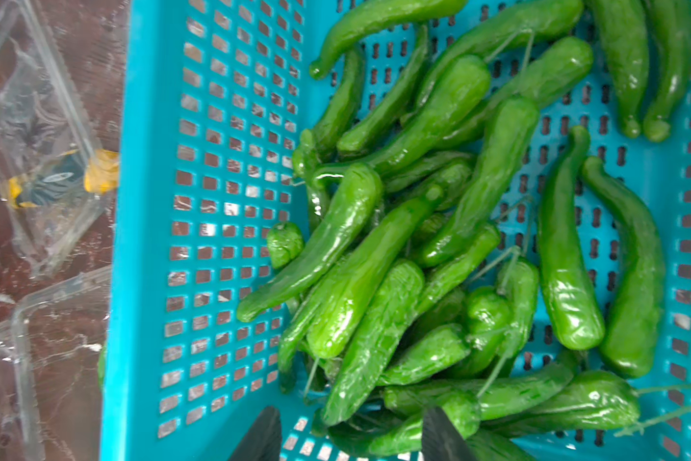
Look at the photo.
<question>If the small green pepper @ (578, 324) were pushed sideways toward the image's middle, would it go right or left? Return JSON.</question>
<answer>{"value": "left"}</answer>
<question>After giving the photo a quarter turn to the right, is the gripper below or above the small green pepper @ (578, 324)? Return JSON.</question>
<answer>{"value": "above"}</answer>
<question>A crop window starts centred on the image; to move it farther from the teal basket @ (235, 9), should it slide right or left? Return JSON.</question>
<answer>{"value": "right"}</answer>
